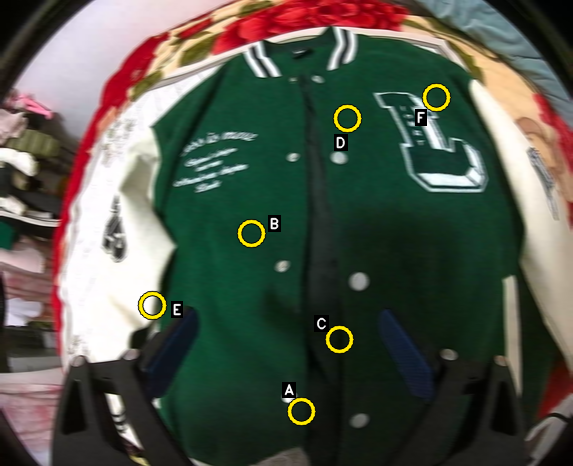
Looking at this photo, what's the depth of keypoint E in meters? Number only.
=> 0.209
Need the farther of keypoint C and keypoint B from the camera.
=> keypoint B
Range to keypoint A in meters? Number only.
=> 0.149
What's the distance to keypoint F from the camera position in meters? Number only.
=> 0.162
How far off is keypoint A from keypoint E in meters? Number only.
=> 0.191
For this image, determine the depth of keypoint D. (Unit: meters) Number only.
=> 0.190
